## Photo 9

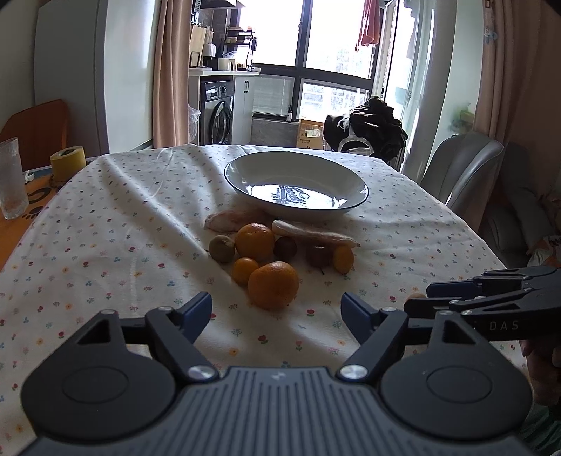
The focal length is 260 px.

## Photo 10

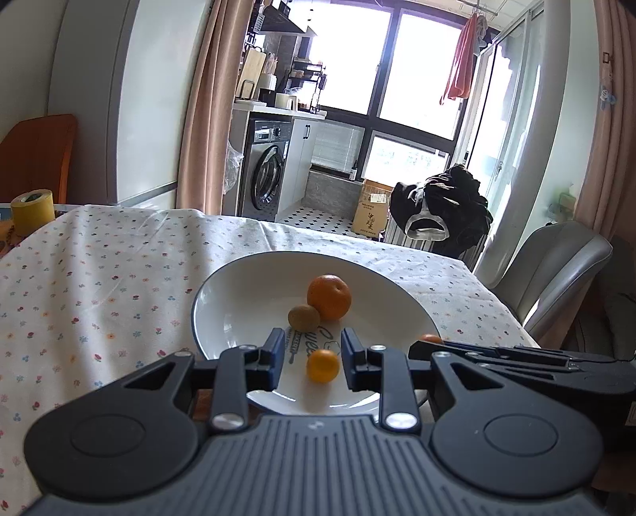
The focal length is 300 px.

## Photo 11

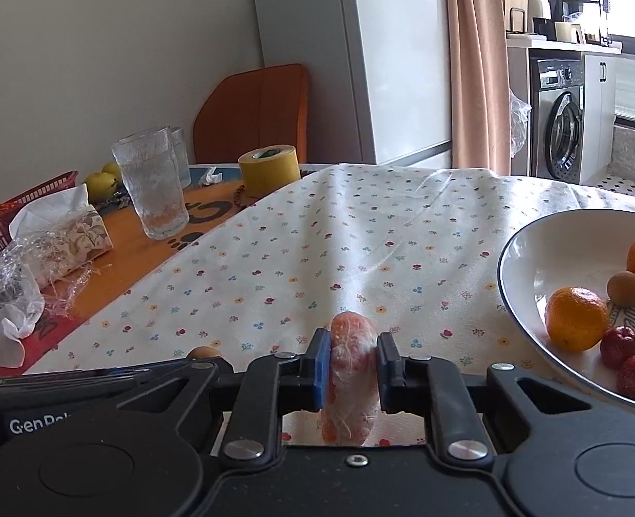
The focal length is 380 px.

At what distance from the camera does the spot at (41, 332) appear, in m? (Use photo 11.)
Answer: The distance between the camera and the spot at (41, 332) comes out to 0.309 metres.
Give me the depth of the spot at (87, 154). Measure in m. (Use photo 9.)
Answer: Judging by eye, the spot at (87, 154) is 0.824 metres from the camera.
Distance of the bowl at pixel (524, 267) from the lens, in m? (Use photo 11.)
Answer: In camera coordinates, the bowl at pixel (524, 267) has a depth of 0.223 metres.
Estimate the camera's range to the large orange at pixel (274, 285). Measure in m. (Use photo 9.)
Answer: Seen from the camera, the large orange at pixel (274, 285) lies at a depth of 0.200 metres.
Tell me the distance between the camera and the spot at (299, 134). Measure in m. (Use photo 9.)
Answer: The range from the camera to the spot at (299, 134) is 2.471 metres.
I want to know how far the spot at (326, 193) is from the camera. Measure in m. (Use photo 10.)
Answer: The distance from the camera to the spot at (326, 193) is 2.781 metres.
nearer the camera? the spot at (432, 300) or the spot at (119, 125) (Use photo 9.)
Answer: Measured from the camera, the closer of the spot at (432, 300) and the spot at (119, 125) is the spot at (432, 300).
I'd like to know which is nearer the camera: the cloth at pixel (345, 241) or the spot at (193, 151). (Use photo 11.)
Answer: The cloth at pixel (345, 241) and the spot at (193, 151) differ in depth, and the closer of them is the cloth at pixel (345, 241).
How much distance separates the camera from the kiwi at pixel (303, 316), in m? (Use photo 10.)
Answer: The estimated depth of the kiwi at pixel (303, 316) from the camera is 0.252 metres.
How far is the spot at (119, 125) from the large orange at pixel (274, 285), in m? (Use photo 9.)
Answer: The estimated distance from the large orange at pixel (274, 285) to the spot at (119, 125) is 1.031 metres.
